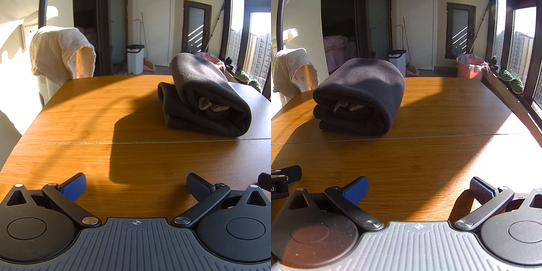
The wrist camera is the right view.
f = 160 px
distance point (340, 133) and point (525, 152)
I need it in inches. 10.9 inches
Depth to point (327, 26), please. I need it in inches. 54.5 inches
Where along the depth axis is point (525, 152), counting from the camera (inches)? 6.9 inches
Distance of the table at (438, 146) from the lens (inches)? 7.7 inches
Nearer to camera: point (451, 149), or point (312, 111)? Point (451, 149)
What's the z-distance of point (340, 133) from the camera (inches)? 8.9 inches
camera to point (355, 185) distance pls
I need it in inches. 4.2 inches
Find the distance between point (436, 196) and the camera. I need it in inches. 5.5 inches
